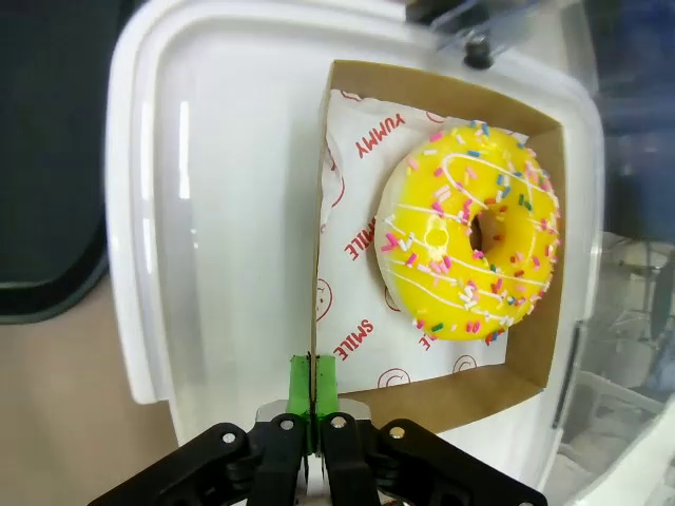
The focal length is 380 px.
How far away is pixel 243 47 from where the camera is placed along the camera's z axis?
0.485 feet

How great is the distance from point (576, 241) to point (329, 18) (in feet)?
0.760

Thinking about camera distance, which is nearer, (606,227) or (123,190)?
(123,190)

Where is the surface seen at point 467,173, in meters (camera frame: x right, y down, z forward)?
(0.052, -0.035, 0.144)

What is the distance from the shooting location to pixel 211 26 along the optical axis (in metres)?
0.133

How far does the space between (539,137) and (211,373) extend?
0.681ft

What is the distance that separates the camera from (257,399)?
182 mm

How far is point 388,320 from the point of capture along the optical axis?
17.4cm

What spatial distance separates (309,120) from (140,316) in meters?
0.111

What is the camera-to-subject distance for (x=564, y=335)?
26.1cm

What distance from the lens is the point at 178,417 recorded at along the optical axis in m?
0.152

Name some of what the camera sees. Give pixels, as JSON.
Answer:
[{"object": "donut", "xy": [469, 246]}]

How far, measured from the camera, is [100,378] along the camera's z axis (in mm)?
156

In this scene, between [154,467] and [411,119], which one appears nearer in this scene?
[154,467]

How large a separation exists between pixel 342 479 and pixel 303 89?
0.508 ft

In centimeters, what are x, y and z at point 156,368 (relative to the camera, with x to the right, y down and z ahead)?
(-7.6, 4.5, 14.3)

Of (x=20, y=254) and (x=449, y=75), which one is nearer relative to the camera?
(x=20, y=254)

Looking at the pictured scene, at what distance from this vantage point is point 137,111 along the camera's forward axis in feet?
0.410
